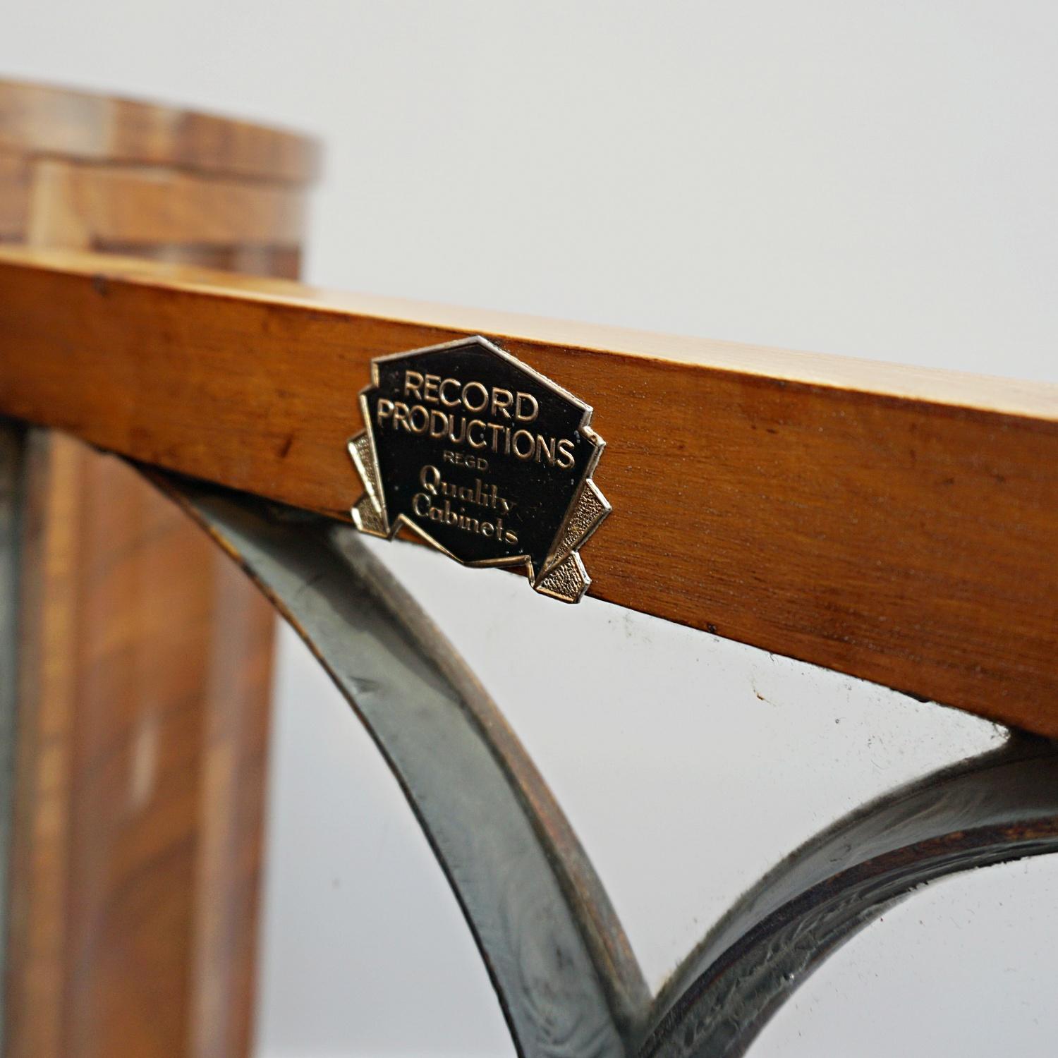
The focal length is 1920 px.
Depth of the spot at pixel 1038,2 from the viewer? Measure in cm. Depth: 38.5 centimeters.
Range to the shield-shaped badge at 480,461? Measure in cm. 26.0 centimeters from the camera.
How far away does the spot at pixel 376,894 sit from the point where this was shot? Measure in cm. About 34.7 centimeters.
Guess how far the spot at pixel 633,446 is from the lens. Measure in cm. I'd estimate 24.3 centimeters.
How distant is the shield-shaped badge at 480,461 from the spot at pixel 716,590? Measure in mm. Approximately 40 millimeters.
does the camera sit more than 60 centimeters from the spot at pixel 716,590 No
